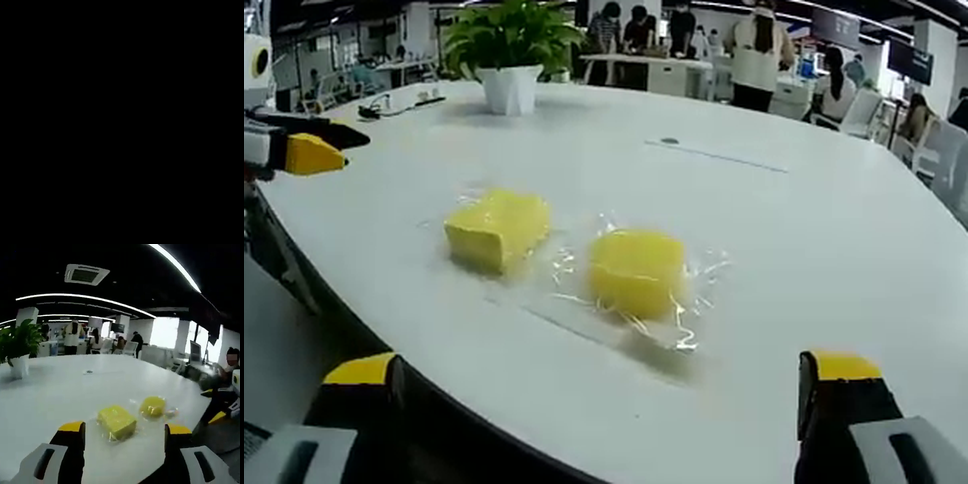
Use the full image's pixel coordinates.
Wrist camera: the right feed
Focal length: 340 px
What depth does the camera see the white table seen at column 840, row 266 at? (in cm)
31.3 cm.
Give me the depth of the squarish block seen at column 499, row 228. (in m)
0.296 m.
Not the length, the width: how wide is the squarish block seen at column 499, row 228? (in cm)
9.6 cm.
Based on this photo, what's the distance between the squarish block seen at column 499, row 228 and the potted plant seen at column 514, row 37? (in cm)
61.2 cm.
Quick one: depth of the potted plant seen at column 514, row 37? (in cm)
71.5 cm.
